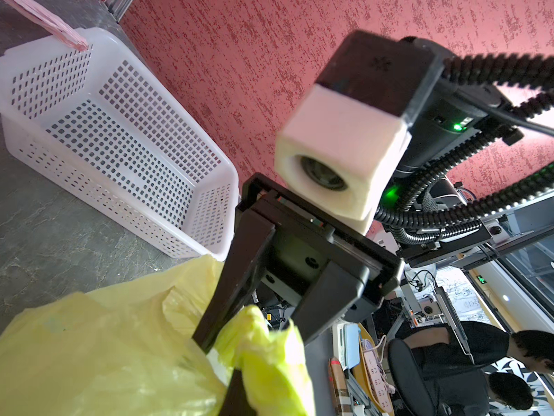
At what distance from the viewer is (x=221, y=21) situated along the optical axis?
606mm

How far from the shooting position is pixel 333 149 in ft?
0.226

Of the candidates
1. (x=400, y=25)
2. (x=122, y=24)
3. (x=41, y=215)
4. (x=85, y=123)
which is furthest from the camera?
(x=122, y=24)

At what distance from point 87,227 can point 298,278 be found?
33.0cm

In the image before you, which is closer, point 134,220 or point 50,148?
point 50,148

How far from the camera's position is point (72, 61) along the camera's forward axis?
320 millimetres

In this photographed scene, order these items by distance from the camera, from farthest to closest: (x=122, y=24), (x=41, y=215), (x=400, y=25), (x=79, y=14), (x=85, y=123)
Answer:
(x=122, y=24), (x=400, y=25), (x=79, y=14), (x=85, y=123), (x=41, y=215)

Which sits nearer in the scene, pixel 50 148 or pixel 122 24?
pixel 50 148

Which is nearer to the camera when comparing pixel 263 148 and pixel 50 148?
pixel 50 148

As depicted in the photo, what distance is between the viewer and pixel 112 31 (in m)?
0.535

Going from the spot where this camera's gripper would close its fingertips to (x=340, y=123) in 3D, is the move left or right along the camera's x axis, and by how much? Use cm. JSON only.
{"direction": "right", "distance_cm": 2.6}

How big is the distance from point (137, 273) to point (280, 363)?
363mm

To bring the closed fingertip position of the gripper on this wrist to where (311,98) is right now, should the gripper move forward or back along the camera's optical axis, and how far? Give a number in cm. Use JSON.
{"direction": "back", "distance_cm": 2.2}

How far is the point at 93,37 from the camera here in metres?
0.336

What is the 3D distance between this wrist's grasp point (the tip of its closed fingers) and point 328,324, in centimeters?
3.6

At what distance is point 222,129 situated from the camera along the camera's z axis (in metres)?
0.732

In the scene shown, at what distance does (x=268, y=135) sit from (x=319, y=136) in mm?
682

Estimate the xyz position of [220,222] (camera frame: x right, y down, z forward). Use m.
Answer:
(-0.115, 0.026, 0.456)

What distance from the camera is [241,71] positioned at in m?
0.653

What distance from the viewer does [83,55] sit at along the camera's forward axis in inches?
13.28

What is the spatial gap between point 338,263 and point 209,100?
0.707 meters

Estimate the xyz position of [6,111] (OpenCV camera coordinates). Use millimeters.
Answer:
(-258, -86, 201)

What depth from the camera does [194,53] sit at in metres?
0.646

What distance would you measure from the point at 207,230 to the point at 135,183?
15.4 cm

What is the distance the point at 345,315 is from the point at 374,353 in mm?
1258

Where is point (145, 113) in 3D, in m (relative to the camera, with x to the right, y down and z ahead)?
(-0.263, -0.175, 0.444)

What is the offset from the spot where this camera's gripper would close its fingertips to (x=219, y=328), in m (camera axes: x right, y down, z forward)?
(-0.021, 0.005, 0.017)
